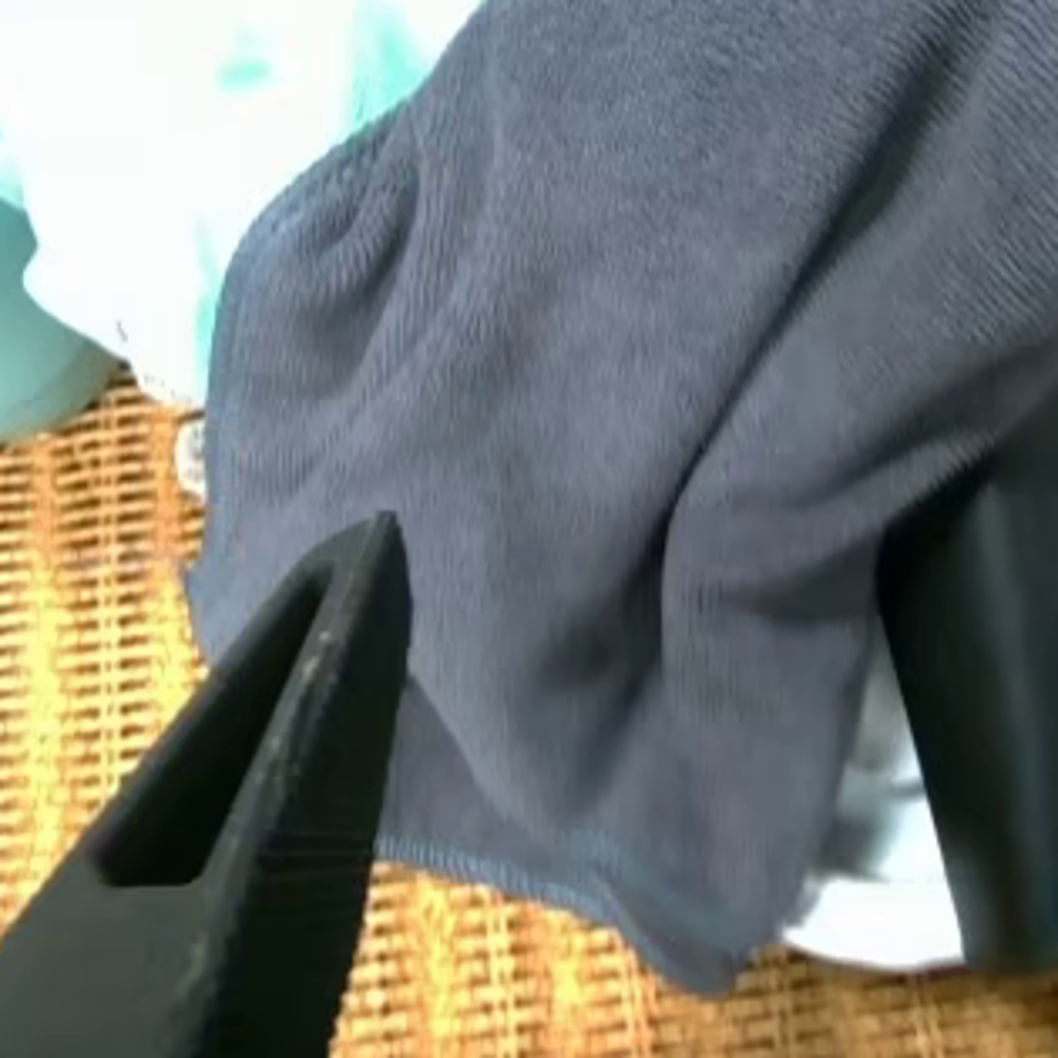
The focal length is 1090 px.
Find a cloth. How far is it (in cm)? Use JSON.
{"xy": [676, 408], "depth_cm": 16.1}
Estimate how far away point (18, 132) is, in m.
0.183
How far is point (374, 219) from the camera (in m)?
0.167
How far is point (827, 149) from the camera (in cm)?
15.1
